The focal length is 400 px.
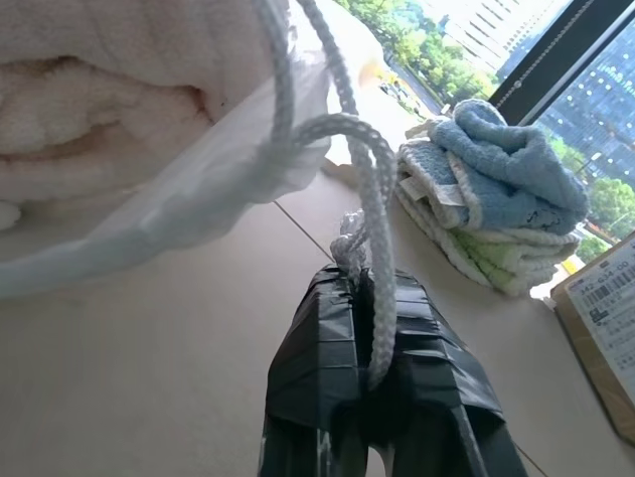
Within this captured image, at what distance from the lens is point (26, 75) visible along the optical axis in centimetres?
11.3

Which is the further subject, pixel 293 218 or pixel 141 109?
pixel 293 218

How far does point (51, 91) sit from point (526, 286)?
34.6 cm

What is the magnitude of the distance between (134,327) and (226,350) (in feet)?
0.12

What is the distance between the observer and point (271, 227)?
0.23 meters

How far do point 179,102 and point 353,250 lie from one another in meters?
0.09

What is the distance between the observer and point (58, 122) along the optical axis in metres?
0.12

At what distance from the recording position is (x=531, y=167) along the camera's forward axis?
0.29m

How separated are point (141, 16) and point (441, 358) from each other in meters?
0.11

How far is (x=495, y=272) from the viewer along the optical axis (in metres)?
0.33

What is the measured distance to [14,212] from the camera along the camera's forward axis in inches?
5.35

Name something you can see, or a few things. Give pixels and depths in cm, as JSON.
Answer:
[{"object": "towel", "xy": [85, 89], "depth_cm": 11.9}]

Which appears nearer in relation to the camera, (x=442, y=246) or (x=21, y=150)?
(x=21, y=150)

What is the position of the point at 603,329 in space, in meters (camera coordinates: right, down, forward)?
(0.238, 0.076, 0.330)

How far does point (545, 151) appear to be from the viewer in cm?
28.7

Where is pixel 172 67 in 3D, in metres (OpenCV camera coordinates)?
(-0.042, -0.050, 0.115)

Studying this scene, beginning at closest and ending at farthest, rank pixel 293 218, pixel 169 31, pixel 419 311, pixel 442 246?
pixel 419 311
pixel 169 31
pixel 293 218
pixel 442 246

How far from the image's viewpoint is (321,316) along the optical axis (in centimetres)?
6.4
